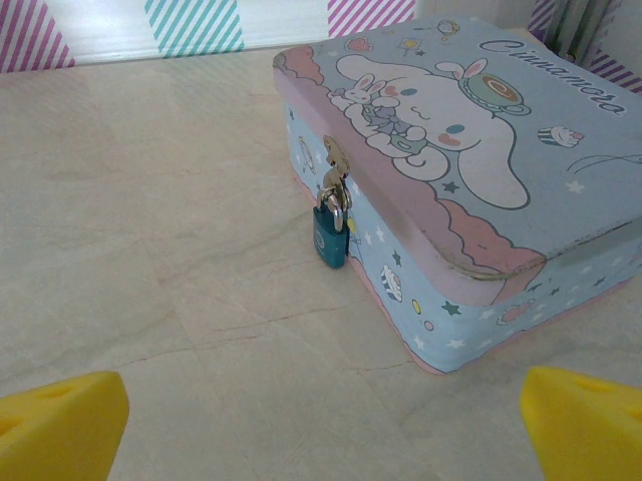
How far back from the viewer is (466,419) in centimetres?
15.9

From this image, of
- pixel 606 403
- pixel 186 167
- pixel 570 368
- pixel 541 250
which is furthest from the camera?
pixel 186 167

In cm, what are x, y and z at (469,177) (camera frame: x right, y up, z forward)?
(5.6, 2.3, 14.3)

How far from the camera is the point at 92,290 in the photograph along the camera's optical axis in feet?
0.689

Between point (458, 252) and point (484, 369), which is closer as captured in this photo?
point (458, 252)

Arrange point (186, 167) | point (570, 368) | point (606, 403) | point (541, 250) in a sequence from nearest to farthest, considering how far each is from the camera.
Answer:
point (606, 403)
point (541, 250)
point (570, 368)
point (186, 167)

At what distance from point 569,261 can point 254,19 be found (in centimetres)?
37.0

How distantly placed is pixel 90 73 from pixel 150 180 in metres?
0.199

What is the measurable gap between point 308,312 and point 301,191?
8.9 cm

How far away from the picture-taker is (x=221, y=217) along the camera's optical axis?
0.793 ft

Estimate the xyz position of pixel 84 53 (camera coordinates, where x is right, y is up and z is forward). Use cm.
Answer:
(-23.3, 19.0, 39.3)

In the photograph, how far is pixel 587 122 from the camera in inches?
6.37

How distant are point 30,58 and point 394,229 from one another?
17.38 inches

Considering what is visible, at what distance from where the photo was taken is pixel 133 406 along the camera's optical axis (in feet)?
0.551

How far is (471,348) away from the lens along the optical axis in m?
0.154

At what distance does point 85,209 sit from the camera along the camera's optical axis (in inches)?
9.93

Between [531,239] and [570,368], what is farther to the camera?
[570,368]

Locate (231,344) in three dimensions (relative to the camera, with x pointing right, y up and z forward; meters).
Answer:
(-0.040, -0.048, 0.186)

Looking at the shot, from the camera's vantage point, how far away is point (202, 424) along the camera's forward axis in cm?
16.2

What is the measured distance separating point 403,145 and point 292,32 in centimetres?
30.1

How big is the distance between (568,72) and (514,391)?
152 mm

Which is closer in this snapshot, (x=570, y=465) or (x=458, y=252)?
(x=570, y=465)

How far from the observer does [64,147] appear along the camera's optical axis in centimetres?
30.0
